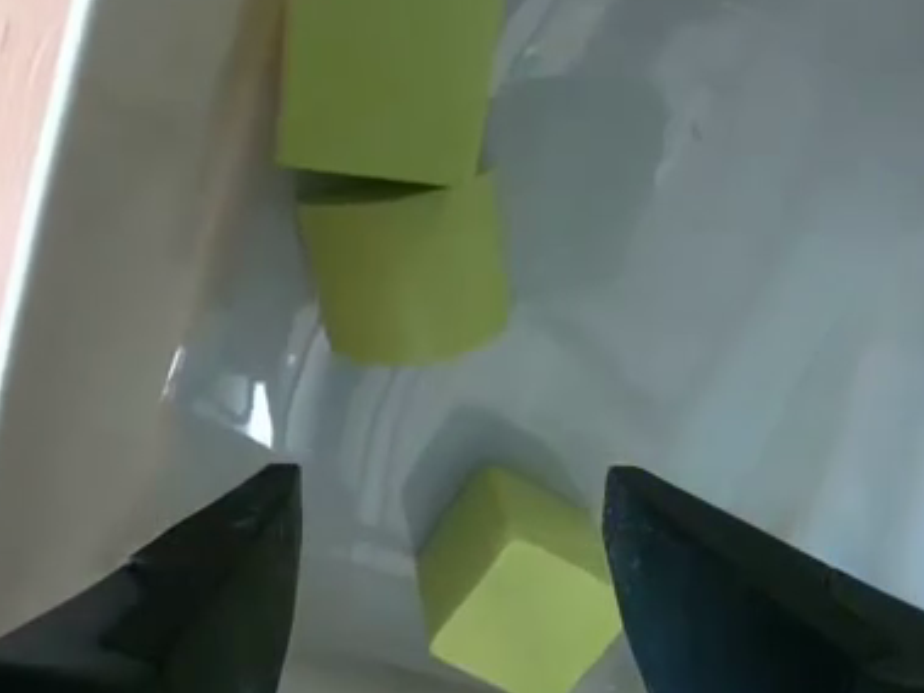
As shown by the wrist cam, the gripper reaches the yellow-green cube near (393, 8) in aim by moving up.
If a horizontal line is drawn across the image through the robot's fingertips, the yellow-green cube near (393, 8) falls above it.
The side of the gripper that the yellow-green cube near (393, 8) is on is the left.
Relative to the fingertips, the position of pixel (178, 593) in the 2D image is lower.
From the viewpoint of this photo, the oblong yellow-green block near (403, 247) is 128 mm away.
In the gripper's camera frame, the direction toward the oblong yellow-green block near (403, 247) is up.
